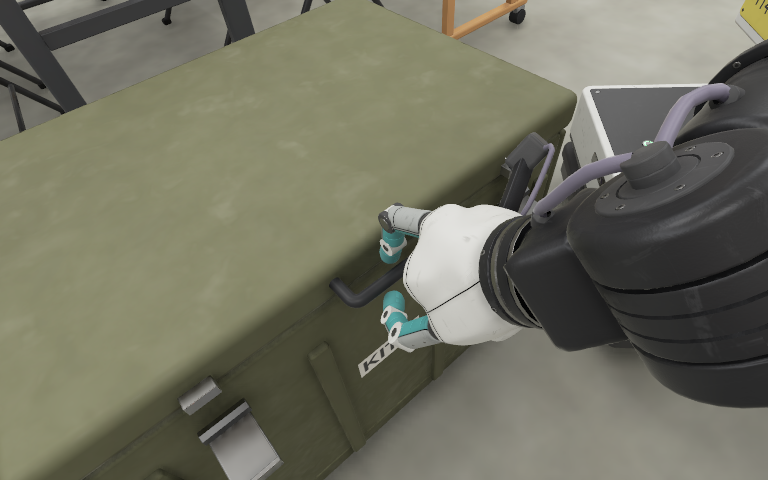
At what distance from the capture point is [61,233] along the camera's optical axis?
0.415 meters

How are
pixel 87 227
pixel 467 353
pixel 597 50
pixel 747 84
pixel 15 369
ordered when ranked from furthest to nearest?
pixel 597 50
pixel 467 353
pixel 87 227
pixel 15 369
pixel 747 84

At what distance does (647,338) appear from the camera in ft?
0.477

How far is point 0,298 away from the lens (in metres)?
0.371

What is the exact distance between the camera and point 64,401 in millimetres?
309

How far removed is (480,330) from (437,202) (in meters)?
0.197

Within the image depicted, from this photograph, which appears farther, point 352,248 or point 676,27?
point 676,27

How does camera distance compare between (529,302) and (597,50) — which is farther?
(597,50)

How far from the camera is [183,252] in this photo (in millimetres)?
388

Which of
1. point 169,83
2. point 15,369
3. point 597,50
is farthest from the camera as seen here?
point 597,50

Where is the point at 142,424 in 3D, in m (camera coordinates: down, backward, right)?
(0.136, -0.321, -0.178)

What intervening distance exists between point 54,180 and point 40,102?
1.207 m

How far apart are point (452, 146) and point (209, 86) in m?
0.332

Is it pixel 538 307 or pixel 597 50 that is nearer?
pixel 538 307

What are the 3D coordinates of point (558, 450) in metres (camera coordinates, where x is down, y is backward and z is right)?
(0.338, -0.700, 0.280)

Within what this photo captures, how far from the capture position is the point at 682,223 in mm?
119

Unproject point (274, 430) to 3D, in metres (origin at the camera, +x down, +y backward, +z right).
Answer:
(0.208, -0.476, -0.120)

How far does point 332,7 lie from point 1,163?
1.602 feet

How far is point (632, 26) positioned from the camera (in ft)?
5.013

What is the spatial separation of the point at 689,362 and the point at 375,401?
0.551 metres

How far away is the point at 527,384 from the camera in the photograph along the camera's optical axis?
0.770m

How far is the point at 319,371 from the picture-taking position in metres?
0.449

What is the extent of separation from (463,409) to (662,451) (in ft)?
1.023
